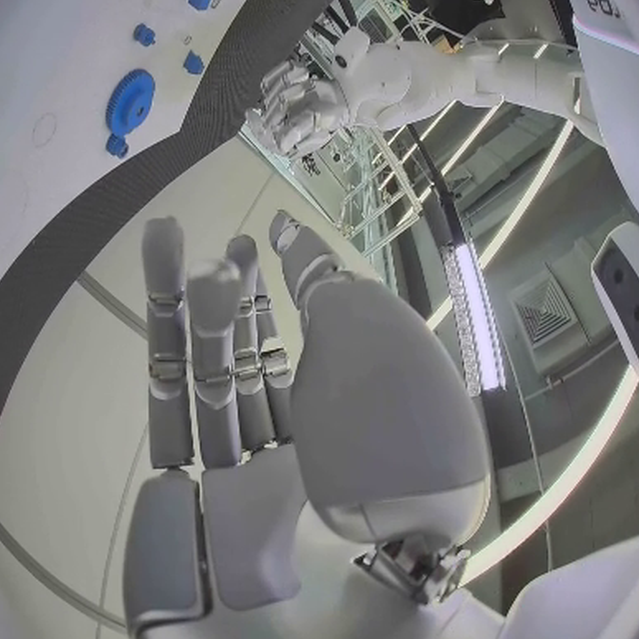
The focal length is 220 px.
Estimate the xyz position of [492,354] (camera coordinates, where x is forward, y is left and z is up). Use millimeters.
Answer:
(502, -474, -79)

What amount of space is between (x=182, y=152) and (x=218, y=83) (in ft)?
0.433

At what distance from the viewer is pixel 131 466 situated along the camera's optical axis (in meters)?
0.742

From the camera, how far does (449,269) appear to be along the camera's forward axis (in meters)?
0.623

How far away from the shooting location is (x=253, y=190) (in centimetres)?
117.9

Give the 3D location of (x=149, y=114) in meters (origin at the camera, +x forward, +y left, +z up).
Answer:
(0.175, 0.203, 0.194)

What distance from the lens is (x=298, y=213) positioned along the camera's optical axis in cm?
128.9

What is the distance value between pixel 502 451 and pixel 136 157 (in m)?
2.497

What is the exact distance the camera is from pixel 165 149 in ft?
0.898

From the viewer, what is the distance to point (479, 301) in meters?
0.556

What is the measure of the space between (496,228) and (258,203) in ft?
9.534

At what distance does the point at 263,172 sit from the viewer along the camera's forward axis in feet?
3.951

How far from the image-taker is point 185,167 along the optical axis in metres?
0.406

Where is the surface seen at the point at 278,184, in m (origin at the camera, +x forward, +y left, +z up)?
(1.245, 0.250, 0.658)

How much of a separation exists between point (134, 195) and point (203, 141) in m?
0.215

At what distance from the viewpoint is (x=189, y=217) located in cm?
96.7
